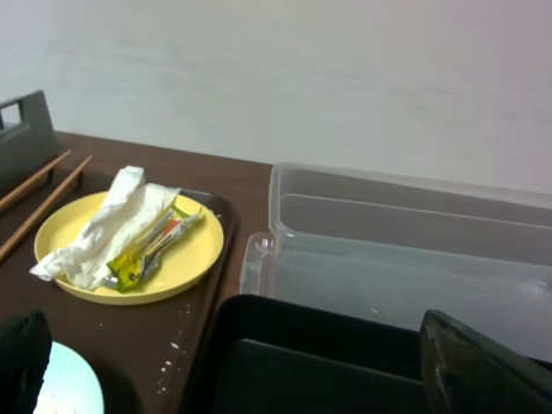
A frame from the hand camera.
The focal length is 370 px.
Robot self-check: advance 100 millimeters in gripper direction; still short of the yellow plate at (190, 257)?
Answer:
Yes
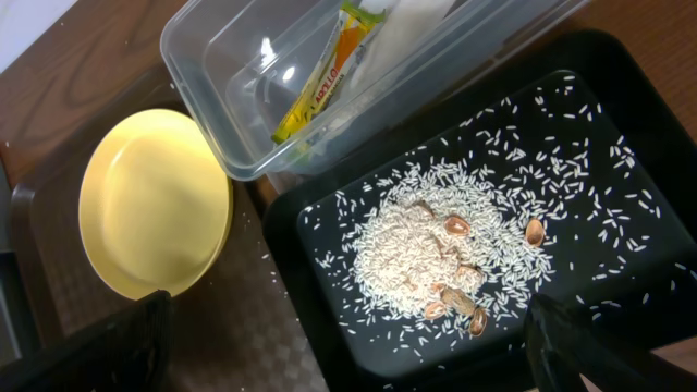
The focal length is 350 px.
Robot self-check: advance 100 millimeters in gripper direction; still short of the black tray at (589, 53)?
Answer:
Yes
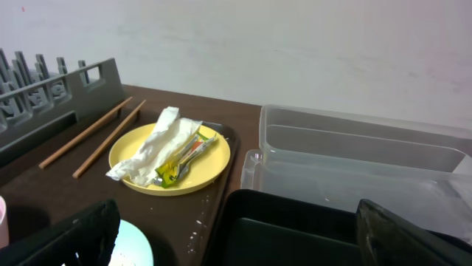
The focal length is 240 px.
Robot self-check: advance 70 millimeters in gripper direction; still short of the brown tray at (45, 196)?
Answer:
Yes
